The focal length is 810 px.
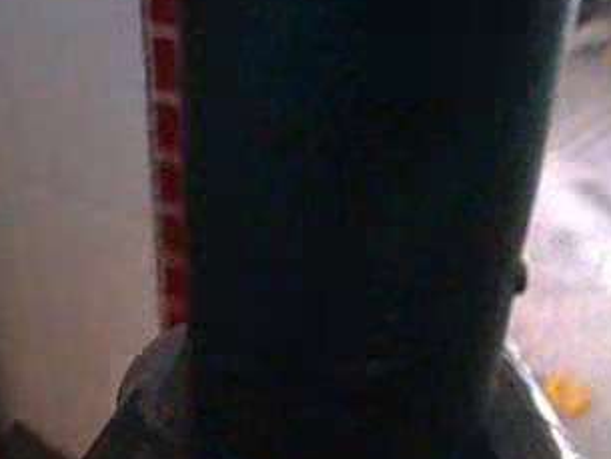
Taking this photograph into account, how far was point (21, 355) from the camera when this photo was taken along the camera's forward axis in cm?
94.9

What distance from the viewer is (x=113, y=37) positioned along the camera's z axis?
643mm

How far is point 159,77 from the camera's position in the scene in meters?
0.598

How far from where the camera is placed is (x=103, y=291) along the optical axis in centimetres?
81.2

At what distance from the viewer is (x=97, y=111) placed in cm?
69.3

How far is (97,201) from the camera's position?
75.1 centimetres

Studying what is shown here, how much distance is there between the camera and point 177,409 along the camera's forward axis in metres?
0.067

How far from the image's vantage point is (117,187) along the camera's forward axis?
72.6 cm
